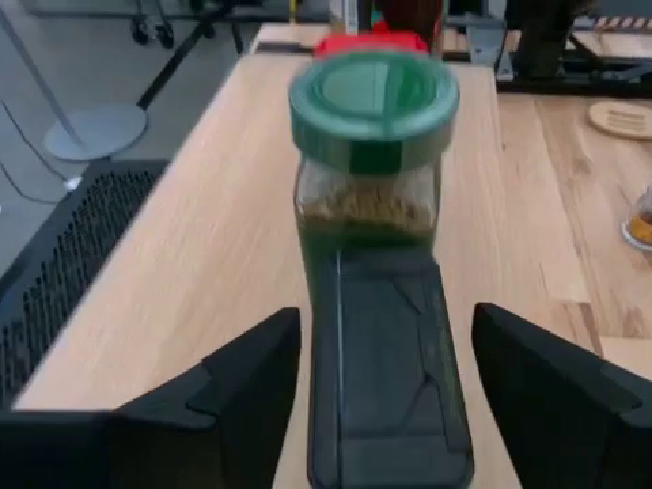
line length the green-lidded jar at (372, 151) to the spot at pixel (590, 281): 35 centimeters
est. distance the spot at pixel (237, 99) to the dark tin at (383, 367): 27 centimeters
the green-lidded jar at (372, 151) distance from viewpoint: 11 centimeters
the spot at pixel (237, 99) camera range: 31 centimeters
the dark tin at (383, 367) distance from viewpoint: 8 centimeters
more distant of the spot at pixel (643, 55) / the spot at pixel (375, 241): The spot at pixel (643, 55)
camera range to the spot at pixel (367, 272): 10 centimeters
